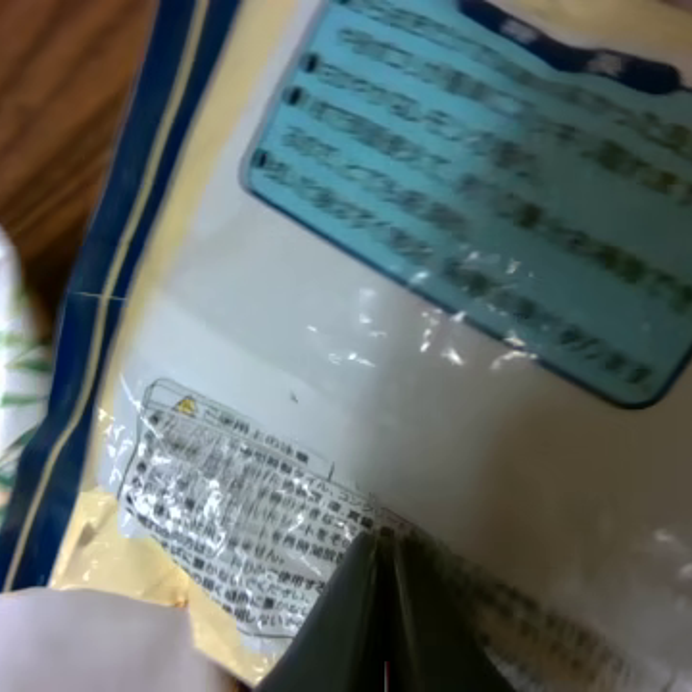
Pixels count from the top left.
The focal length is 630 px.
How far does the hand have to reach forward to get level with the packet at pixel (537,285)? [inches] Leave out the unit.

0.6

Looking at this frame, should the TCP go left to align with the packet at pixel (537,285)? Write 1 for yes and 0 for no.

0

